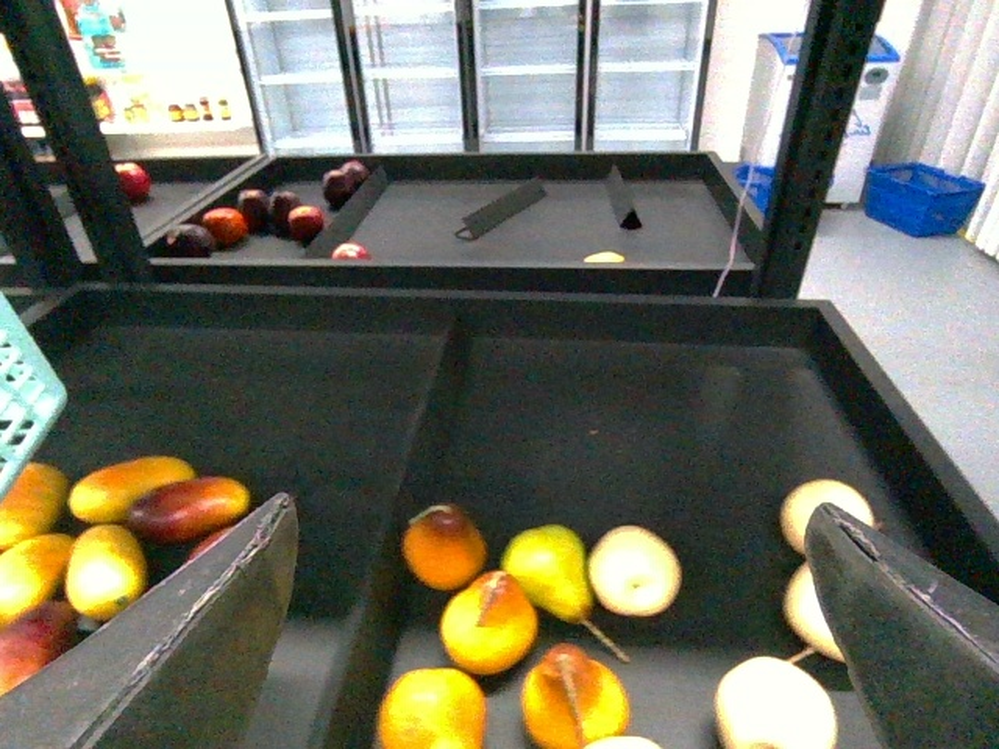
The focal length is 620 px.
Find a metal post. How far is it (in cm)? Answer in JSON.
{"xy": [840, 24], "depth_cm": 72.8}
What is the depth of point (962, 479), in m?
0.625
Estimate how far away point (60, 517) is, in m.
0.670
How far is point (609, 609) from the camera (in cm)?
57.0
